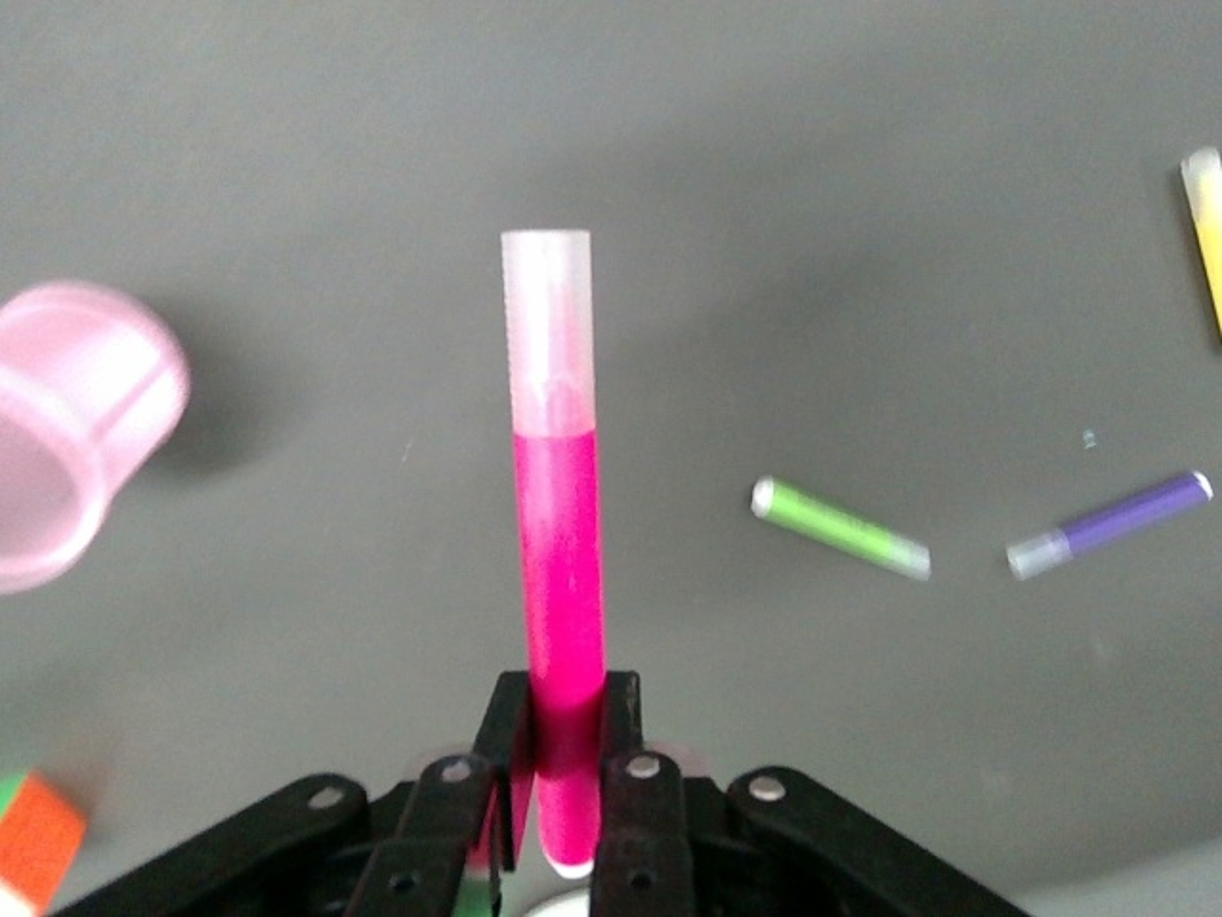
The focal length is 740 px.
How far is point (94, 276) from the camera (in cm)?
32.7
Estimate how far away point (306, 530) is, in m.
0.405
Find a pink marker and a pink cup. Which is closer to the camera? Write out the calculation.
Pink marker: at (548, 316), depth ≈ 11.9 cm
Pink cup: at (96, 383), depth ≈ 28.8 cm
Compare the depths: 11.9 < 28.8
Closer: pink marker
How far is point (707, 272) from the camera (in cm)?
36.9
